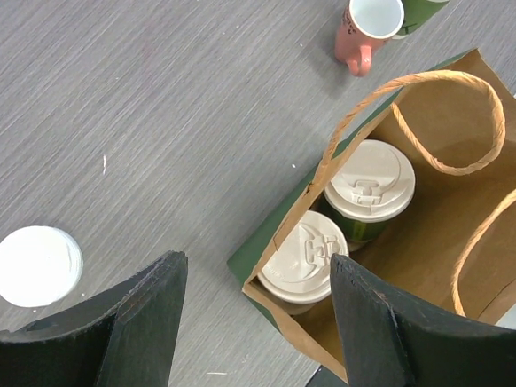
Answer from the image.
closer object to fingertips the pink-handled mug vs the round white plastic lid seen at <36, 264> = the round white plastic lid
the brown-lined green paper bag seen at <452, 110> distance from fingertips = 7.9 in
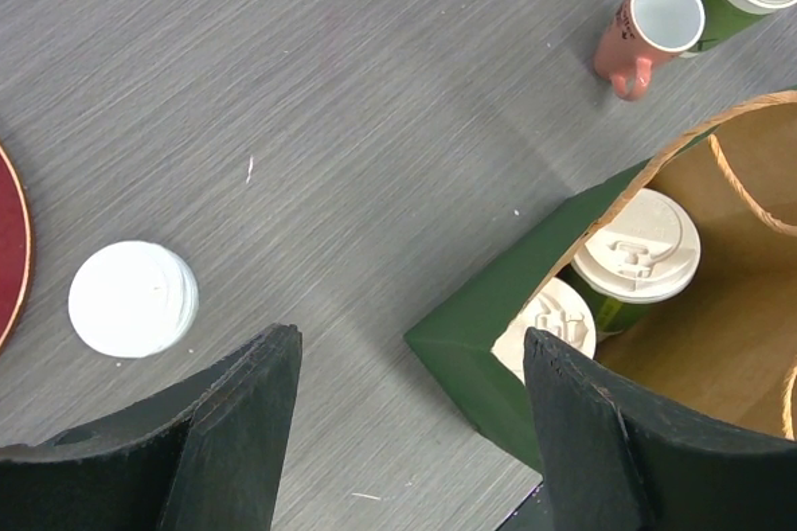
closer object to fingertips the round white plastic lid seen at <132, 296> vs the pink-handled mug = the round white plastic lid
